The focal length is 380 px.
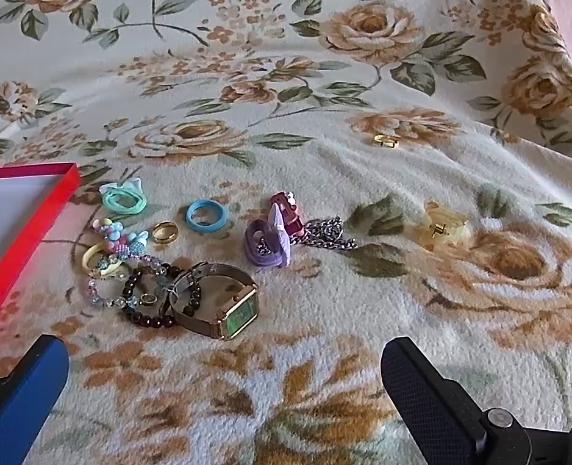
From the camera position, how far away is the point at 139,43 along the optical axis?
56.4 cm

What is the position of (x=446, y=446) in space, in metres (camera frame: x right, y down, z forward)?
(0.040, 0.050, 0.073)

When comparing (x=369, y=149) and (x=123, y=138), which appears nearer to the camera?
(x=369, y=149)

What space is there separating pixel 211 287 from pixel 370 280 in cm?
11.0

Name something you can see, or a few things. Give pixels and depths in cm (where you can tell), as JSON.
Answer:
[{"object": "blue ring", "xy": [206, 215]}, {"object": "purple tie", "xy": [264, 244]}, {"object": "pink-rimmed white tray", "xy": [19, 255], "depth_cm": 26.8}, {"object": "gold watch", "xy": [236, 309], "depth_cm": 21.6}, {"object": "dark bead bracelet", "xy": [153, 299]}, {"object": "green hair tie", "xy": [124, 198]}]

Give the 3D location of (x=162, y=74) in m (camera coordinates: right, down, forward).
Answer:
(-0.209, -0.280, 0.594)

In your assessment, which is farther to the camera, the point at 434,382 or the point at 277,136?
the point at 277,136

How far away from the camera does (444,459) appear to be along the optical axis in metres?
0.072

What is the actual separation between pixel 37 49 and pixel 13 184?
0.330m

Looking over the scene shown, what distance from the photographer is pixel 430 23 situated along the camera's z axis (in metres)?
0.572

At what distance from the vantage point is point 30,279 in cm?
26.5

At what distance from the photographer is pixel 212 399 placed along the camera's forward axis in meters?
0.181

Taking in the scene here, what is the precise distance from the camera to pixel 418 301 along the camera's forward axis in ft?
0.763

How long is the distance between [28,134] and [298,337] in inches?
23.15

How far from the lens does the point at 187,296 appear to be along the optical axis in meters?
0.249

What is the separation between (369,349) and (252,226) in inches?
5.21

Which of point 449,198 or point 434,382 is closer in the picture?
point 434,382

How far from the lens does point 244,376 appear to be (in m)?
0.193
